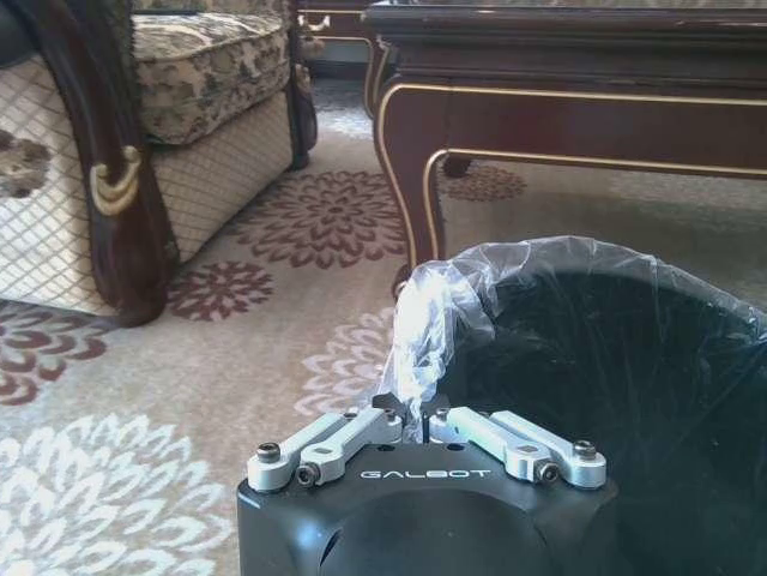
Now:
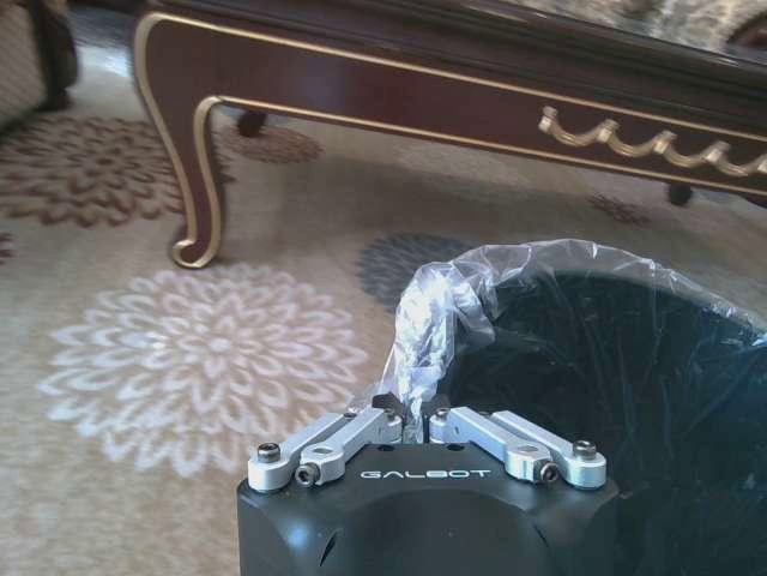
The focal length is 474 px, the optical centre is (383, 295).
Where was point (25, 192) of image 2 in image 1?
[280, 240]
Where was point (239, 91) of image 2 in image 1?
[465, 143]
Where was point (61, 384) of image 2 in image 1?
[311, 406]
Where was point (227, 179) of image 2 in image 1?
[443, 221]
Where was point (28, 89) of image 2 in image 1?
[283, 155]
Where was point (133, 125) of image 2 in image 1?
[356, 176]
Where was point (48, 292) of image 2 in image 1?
[299, 324]
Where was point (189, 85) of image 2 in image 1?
[421, 142]
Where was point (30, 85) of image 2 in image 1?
[285, 152]
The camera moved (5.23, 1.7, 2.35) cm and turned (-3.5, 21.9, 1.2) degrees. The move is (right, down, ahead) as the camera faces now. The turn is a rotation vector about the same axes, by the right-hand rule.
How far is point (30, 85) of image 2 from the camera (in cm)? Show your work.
Same point in image 1: (285, 152)
Lens distortion: small
Without the rotation = (285, 152) rotated by (3.5, -21.9, -1.2) degrees = (59, 95)
Parallax in x = 59 − 30 = 29 px
Pixels from centre = 59 − 383 = -324 px
Depth = (focal length × move right − pixels from centre × move ahead) / parallax = (474 × 5.23 − (-324) × 2.35) / 29 = (2479.02 − (-761.4)) / 29 = 3240.42 / 29 = 111.7 cm
